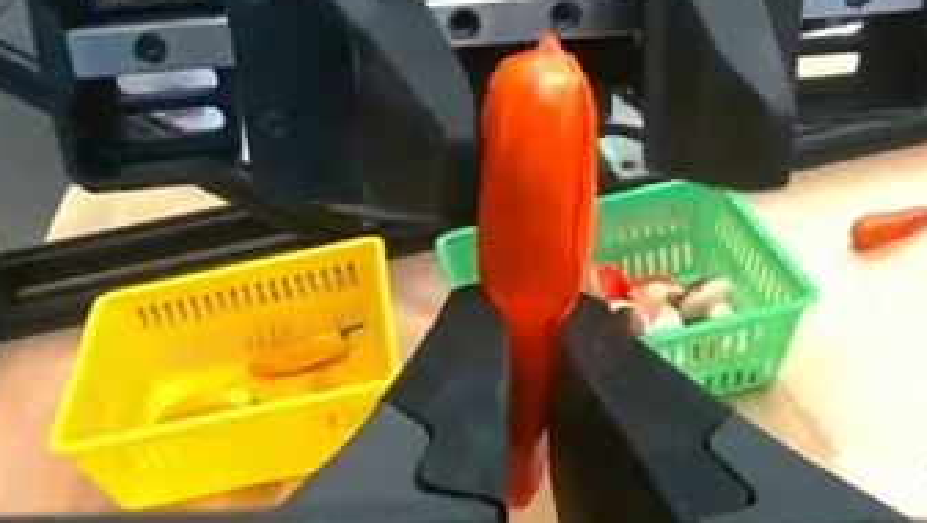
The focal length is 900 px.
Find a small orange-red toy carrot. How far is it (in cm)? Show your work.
Location: (540, 111)
Opposite edges: (480, 267), (587, 272)
Span in the image = √((587 - 480)² + (272 - 267)²) = 107 px
Physical span ≈ 1.2 cm
Distance = focal length · physical span / span in the image = 900 · 1.2 / 107 = 10.1 cm
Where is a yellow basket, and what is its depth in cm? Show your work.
Location: (180, 331)
Opposite edges: (60, 412), (394, 345)
Span in the image = √((394 - 60)² + (412 - 345)²) = 341 px
Physical span ≈ 16.1 cm
Distance = focal length · physical span / span in the image = 900 · 16.1 / 341 = 42.5 cm
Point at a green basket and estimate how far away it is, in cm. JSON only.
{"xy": [680, 229], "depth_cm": 47.0}
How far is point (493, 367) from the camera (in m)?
0.084
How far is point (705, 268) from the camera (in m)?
0.469
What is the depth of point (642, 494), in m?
0.066
